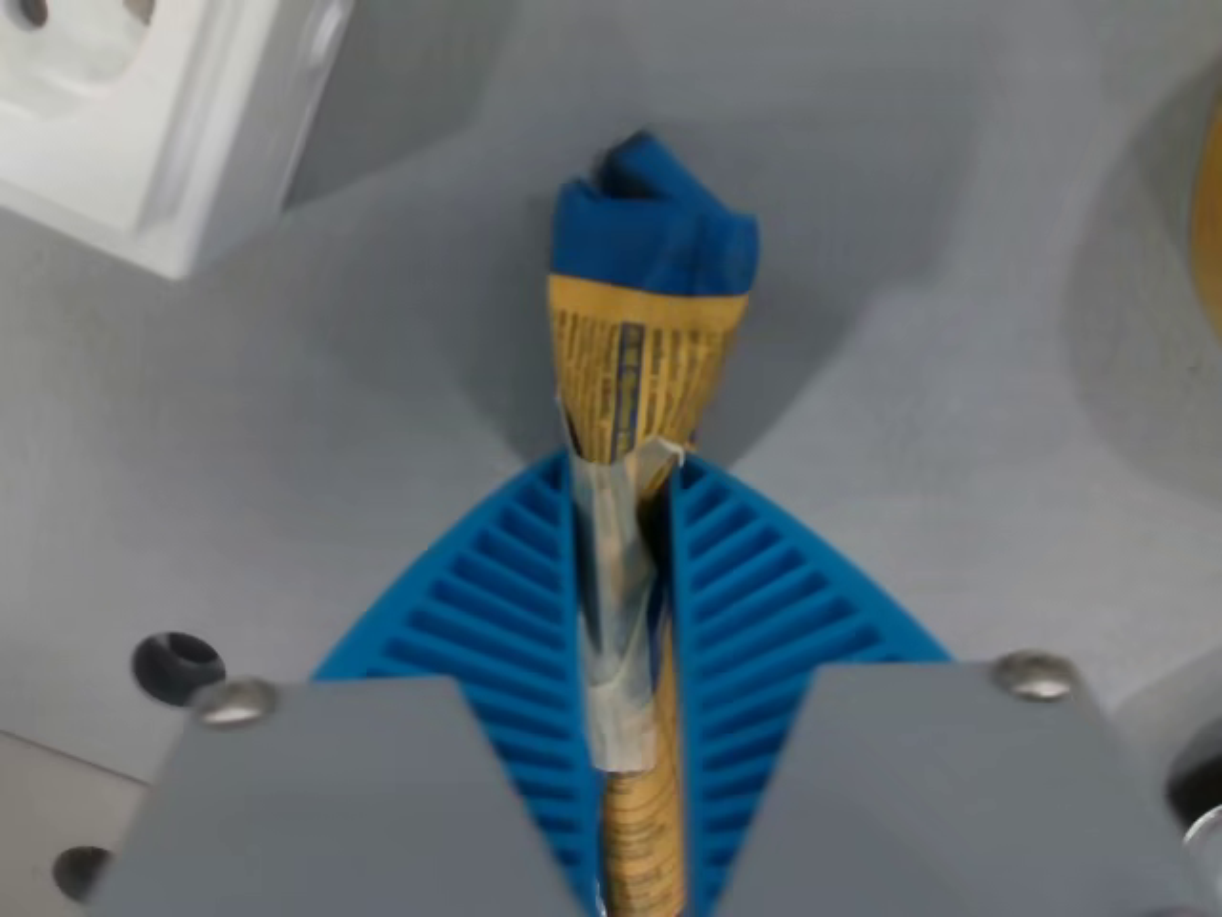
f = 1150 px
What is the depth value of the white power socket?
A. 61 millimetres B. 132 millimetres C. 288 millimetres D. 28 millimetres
B
